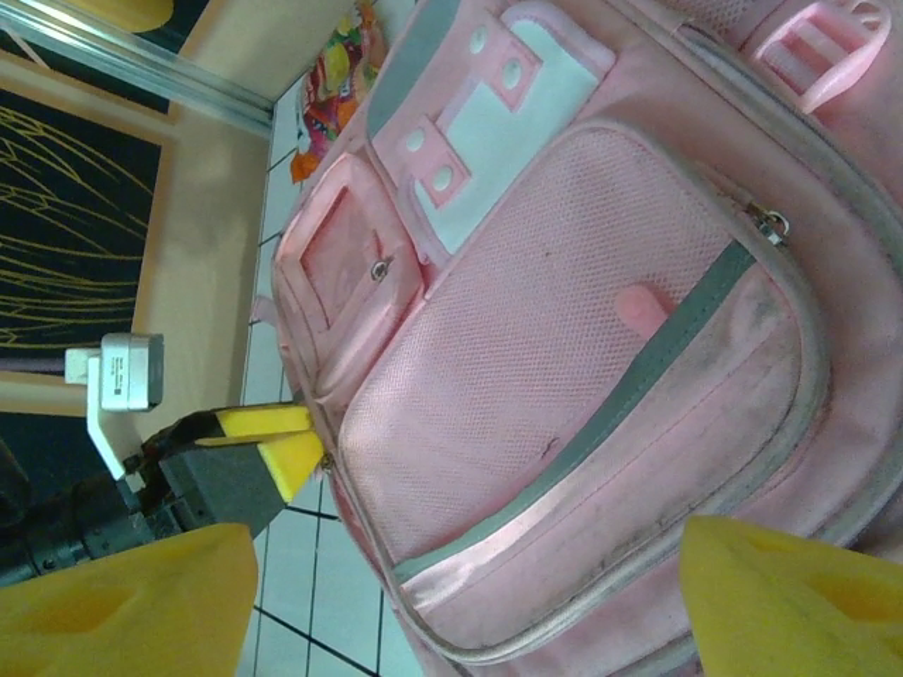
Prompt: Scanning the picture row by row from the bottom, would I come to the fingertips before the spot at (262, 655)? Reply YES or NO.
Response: NO

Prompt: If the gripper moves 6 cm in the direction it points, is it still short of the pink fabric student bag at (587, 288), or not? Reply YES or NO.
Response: YES

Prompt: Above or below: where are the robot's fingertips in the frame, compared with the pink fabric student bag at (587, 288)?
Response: below

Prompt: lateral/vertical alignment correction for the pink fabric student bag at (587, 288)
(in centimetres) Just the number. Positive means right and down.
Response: 5, 0

